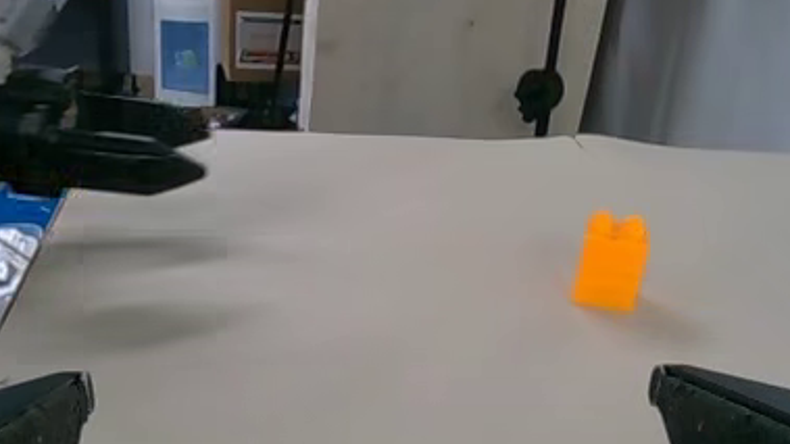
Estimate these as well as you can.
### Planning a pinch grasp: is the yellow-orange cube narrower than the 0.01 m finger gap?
No.

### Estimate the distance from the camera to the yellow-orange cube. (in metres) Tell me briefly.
It's 0.412 m away.

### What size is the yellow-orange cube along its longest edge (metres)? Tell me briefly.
Around 0.045 m, longest side.

